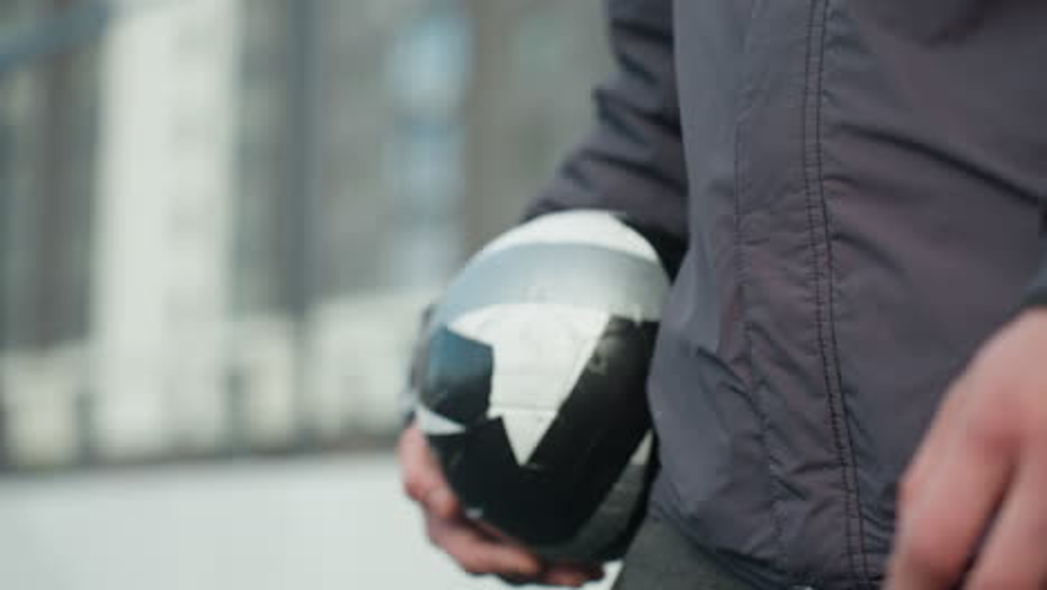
[INFO] the black and white soccer ball @ (x=551, y=381) depth from viewpoint (centimetres): 140
[INFO] the black and white soccer ball @ (x=551, y=381) real-world length (centimetres): 22
